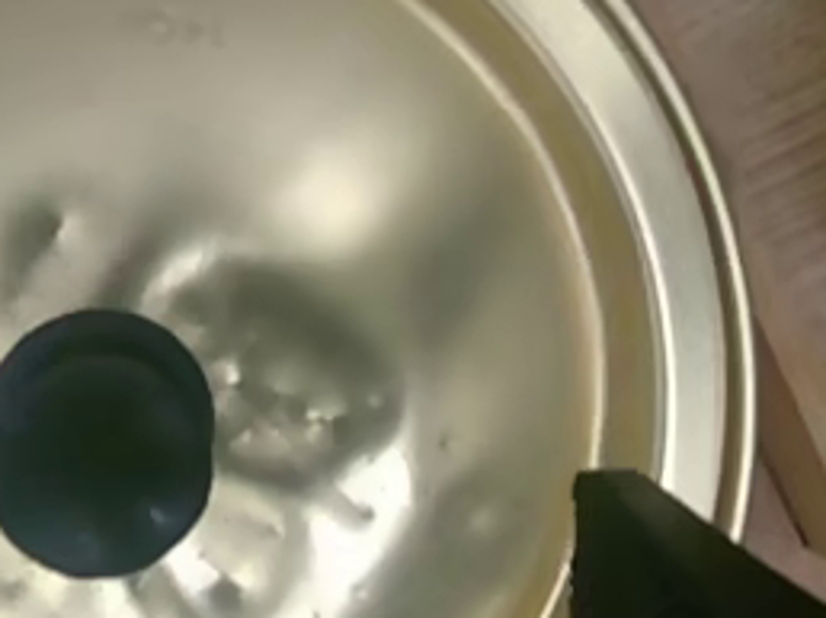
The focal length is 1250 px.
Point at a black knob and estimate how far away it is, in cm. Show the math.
Position in the image: (97, 440)
Edges: (97, 309), (97, 577)
Size in pixels = 577 − 309 = 268 px
True size ≈ 3.1 cm
Distance from the camera = focal length × true size / size in pixels = 1250 × 3.1 / 268 = 14.5 cm
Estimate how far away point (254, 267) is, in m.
0.159
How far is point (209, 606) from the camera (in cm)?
15.9
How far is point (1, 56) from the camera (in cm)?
15.6
